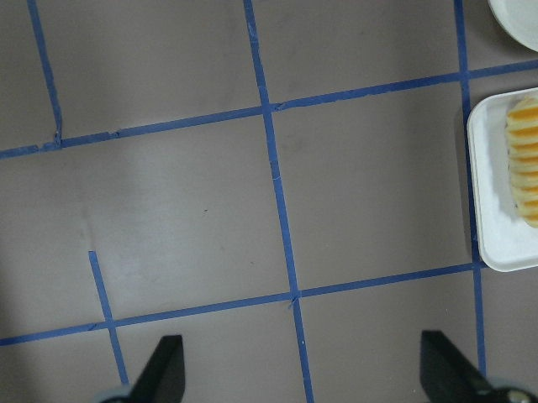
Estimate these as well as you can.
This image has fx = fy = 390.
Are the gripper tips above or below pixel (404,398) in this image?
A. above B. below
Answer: A
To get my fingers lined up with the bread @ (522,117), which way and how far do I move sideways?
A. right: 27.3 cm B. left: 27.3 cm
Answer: A
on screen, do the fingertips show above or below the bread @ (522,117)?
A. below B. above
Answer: A
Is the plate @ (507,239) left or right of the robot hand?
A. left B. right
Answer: B
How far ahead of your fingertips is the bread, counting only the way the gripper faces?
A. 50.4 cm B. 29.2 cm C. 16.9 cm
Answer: B
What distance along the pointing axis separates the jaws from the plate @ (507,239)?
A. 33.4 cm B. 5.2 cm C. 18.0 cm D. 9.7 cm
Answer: A
